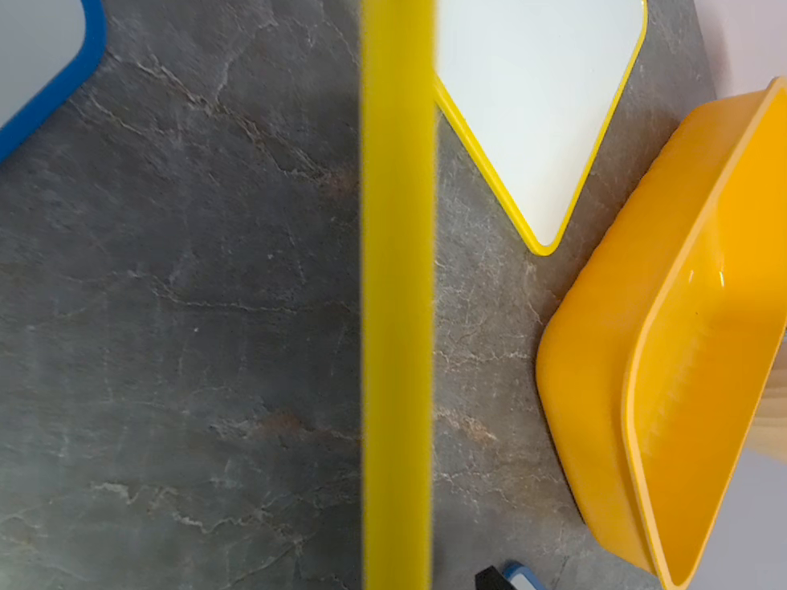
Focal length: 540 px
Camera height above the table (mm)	186
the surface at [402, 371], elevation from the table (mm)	152
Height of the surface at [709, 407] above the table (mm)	39
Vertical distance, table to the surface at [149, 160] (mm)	0
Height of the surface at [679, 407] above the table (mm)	16
